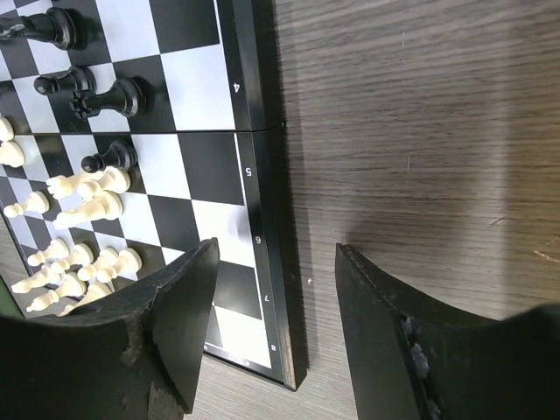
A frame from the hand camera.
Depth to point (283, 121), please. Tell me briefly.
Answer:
The camera is 14.2 centimetres from point (283, 121).
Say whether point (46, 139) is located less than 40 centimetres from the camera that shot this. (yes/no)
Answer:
Yes
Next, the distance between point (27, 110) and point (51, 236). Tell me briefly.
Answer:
The distance is about 9.9 centimetres.
